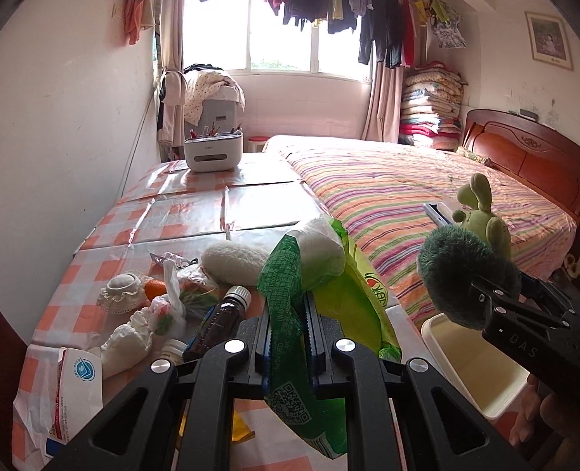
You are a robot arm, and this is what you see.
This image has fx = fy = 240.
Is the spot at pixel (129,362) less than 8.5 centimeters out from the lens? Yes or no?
no
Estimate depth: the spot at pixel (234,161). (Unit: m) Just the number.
0.766
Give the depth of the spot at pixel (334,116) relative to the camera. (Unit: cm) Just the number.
260.9
